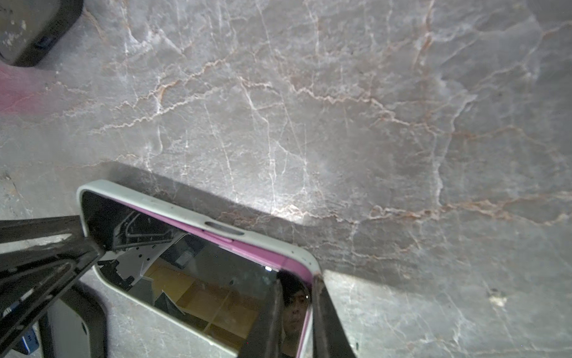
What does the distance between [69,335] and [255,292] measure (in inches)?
8.43

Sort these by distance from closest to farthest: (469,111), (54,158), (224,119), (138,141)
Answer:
(469,111) → (224,119) → (138,141) → (54,158)

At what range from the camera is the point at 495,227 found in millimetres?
78

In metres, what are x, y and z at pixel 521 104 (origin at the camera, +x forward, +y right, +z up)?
(0.066, 0.079, 0.023)

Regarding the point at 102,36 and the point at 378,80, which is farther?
the point at 102,36

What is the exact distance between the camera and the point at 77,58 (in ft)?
0.41

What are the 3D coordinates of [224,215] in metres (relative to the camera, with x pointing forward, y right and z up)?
(0.119, -0.033, -0.018)

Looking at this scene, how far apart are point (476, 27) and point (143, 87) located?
14.7 cm

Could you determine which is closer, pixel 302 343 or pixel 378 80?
pixel 378 80

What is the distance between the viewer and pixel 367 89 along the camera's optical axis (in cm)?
8.0

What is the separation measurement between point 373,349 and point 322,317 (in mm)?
64

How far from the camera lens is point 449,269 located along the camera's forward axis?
3.44 inches

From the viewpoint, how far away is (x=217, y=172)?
0.11m

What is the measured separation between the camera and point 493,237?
7.9 cm

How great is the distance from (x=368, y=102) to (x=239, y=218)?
0.08 metres

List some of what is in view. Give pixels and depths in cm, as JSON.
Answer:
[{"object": "pale phone case", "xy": [189, 215], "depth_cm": 11.8}]

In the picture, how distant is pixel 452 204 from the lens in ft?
0.26

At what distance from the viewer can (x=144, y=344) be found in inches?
7.07
